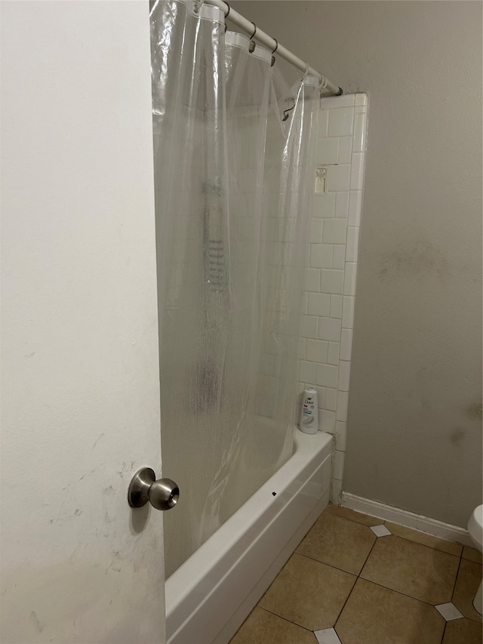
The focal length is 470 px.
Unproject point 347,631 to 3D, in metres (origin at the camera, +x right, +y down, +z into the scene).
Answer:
(0.35, 1.01, 1.55)

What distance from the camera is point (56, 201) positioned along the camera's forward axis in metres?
0.52

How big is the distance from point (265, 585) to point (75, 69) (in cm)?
171

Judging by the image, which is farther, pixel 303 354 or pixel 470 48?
pixel 303 354

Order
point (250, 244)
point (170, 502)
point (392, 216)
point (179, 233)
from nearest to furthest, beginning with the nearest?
point (170, 502)
point (179, 233)
point (250, 244)
point (392, 216)

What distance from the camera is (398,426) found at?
202cm

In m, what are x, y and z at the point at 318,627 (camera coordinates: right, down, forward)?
(0.26, 1.01, 1.57)

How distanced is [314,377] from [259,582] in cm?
88

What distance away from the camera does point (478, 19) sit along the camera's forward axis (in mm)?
1624

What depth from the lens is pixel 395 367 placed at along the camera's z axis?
1.98m

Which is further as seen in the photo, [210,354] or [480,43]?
[480,43]

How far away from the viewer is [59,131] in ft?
1.67

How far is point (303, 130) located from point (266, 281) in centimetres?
55

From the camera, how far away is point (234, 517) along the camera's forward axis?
1558 mm

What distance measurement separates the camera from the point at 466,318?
1805 mm

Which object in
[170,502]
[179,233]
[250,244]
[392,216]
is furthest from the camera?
[392,216]

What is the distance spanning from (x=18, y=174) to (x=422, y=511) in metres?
2.08

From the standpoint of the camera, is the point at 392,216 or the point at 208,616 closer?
the point at 208,616

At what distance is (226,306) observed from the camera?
1408mm

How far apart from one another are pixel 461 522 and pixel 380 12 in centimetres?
203

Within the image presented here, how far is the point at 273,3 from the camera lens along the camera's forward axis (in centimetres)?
200

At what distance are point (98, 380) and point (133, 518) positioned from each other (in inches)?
9.6

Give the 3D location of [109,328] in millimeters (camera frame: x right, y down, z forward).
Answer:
(-170, 8, 609)
